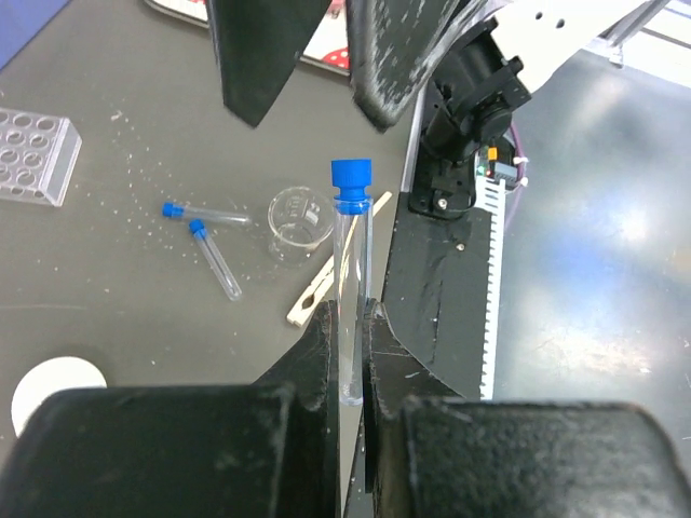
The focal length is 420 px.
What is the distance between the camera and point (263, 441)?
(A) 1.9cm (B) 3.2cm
B
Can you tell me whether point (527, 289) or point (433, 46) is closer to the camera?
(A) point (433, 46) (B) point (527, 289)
A
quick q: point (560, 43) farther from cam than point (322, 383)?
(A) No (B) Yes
B
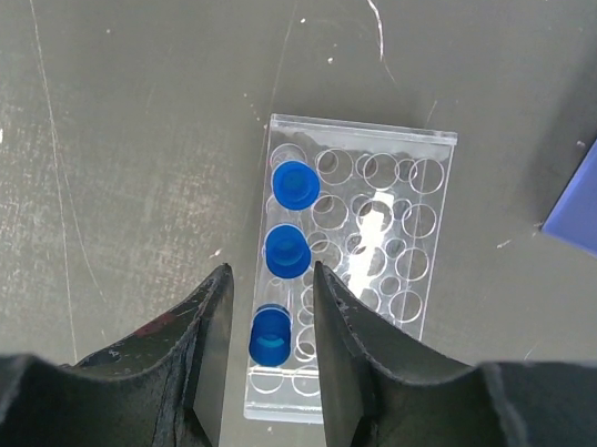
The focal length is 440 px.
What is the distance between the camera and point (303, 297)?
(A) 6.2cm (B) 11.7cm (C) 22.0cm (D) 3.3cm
C
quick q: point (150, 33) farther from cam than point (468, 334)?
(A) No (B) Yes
A
